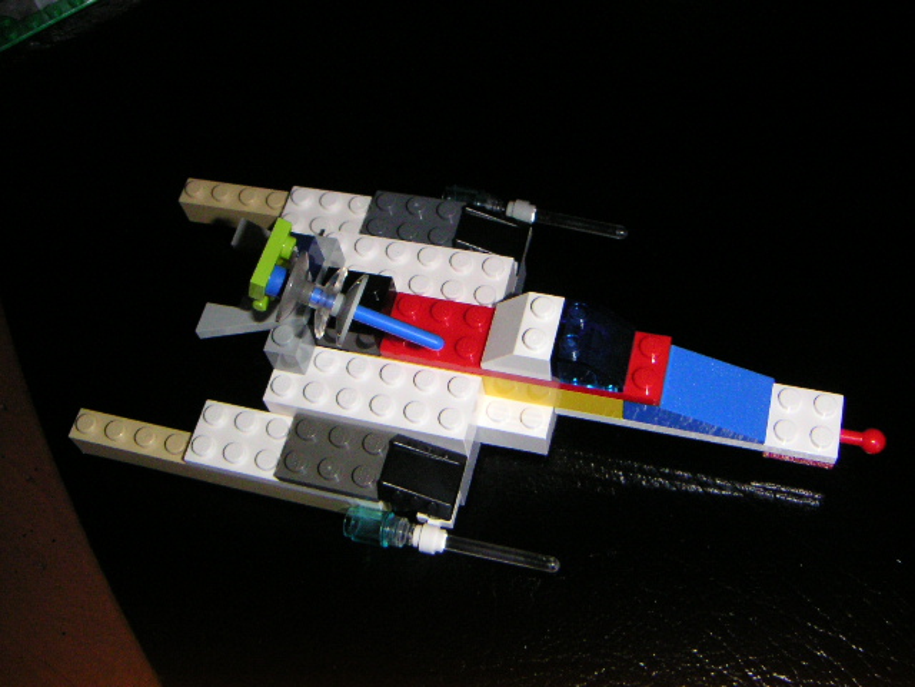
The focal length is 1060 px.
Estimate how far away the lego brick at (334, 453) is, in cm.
23.8
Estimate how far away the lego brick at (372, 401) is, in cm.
24.5
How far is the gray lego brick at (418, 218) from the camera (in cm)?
26.6
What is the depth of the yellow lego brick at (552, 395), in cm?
24.2
